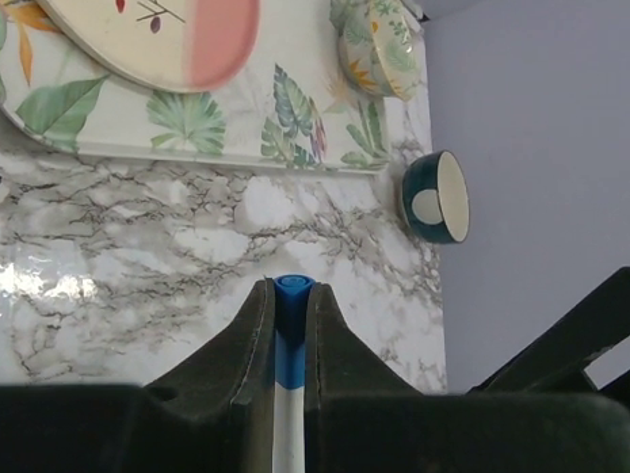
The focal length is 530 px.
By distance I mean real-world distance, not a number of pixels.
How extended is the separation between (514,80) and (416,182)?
29.7cm

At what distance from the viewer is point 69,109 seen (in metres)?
0.29

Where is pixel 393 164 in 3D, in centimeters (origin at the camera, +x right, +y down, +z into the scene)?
(9.8, -9.0, 66.3)

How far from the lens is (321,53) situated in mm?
530

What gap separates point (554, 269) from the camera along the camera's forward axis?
0.71 meters

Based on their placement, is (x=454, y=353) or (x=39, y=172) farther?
(x=454, y=353)

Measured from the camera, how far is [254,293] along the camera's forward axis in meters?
0.13

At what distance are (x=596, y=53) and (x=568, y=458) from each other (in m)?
0.83

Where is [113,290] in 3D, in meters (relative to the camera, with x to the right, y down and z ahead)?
(-0.116, 0.031, 0.306)

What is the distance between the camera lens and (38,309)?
269 mm

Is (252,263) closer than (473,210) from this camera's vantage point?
Yes

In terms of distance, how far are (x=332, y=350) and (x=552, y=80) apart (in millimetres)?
779

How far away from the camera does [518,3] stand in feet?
2.62

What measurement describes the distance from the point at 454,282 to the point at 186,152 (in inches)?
20.95

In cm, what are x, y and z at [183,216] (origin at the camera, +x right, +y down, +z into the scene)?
(-8.9, -1.4, 35.9)

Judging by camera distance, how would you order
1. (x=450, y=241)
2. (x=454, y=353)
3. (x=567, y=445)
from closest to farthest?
(x=567, y=445)
(x=450, y=241)
(x=454, y=353)

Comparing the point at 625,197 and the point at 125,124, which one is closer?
the point at 125,124

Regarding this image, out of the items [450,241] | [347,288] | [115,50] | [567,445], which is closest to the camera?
[567,445]

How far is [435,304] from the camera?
0.72 metres

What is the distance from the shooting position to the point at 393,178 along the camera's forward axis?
0.66m

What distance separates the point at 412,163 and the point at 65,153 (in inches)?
17.29

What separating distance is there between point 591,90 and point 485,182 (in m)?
0.19

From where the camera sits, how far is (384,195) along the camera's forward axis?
624 millimetres
